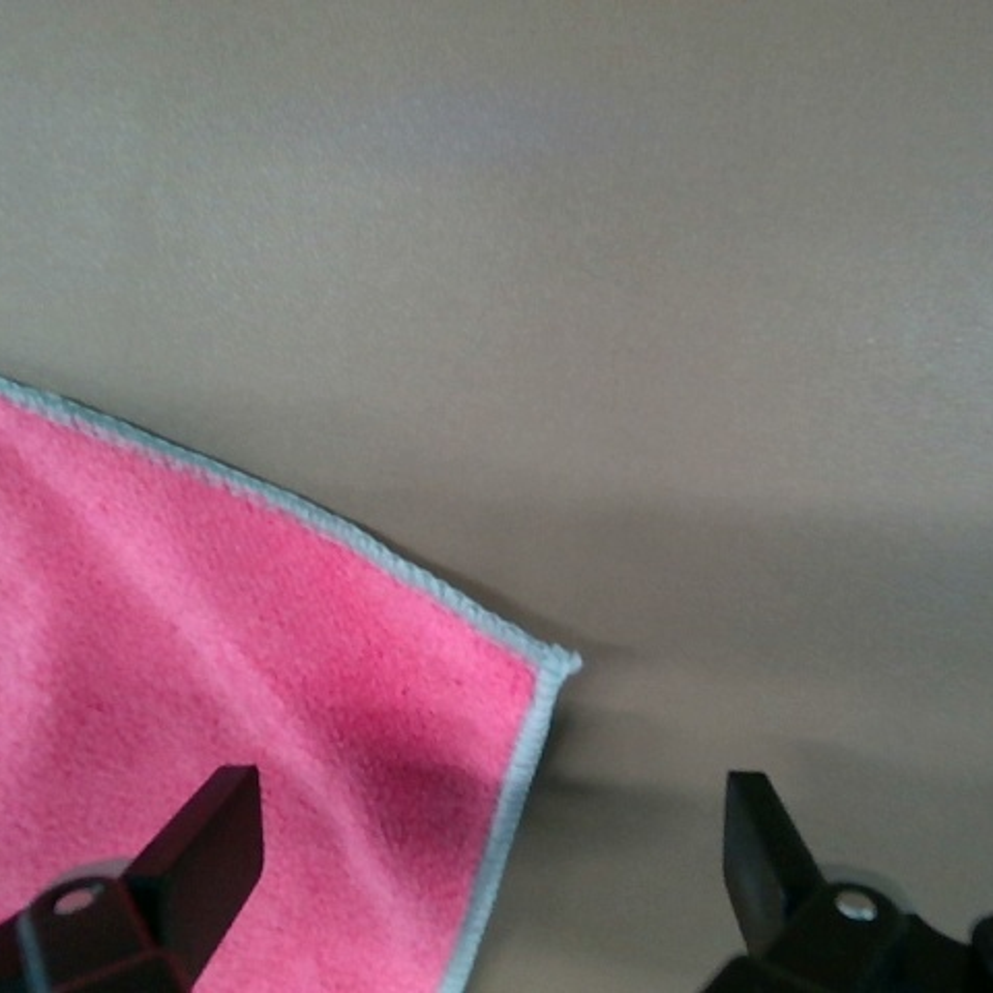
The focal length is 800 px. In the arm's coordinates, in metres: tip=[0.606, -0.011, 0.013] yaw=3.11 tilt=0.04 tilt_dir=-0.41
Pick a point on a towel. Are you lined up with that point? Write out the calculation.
Towel: pixel (123, 619)
Going straight down, the gripper lands at: (504, 774)
Gap right in the image ~ -0.084 m
Gap up in the image ~ 0.032 m
Image right, in the arm's axes = (cos(yaw), sin(yaw)) = (cos(3.11), sin(3.11)) = (-1.000, 0.032)
Image up, in the arm's axes = (-sin(yaw), cos(yaw)) = (-0.032, -1.000)
Move = gap right * image right + gap up * image up = -0.084 * (-1.000, 0.032) + 0.032 * (-0.032, -1.000) = (0.083, -0.035) m
New position = tip + move = (0.606, -0.011) + (0.083, -0.035) = (0.689, -0.046) m
Length of the move = sqrt(0.083**2 + (-0.035)**2) = 0.090 m
Lined up (within 0.02 m)? 0.090 >= 0.02, so no
